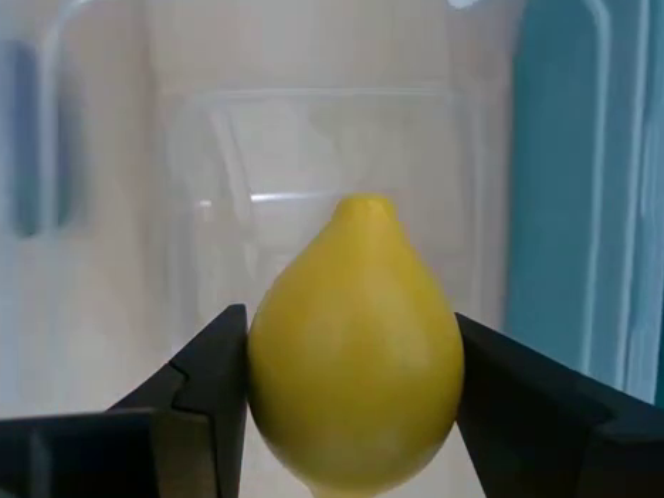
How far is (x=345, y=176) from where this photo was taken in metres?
0.18

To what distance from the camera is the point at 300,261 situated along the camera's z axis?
9.3 centimetres

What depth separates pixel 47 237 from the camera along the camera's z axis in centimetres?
18.9

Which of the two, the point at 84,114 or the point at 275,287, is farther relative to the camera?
the point at 84,114

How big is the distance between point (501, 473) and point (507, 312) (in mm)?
99

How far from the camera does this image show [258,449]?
0.620 feet

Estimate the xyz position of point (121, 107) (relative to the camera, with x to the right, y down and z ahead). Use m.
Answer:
(-0.086, -0.058, 0.183)

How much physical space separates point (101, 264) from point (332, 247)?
0.453ft

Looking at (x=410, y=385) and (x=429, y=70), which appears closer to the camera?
(x=410, y=385)

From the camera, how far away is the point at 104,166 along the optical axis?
7.27 inches

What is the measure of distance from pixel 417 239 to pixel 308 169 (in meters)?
0.05

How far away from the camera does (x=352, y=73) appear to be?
0.576 feet

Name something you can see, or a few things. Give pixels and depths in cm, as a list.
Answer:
- toy lemon (356, 346): 8.0 cm

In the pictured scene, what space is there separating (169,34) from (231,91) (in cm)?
3.4

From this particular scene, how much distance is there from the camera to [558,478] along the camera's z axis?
0.07m

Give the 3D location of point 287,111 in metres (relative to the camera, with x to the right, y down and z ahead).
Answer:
(-0.018, -0.053, 0.178)

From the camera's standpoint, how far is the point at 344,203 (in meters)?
0.10
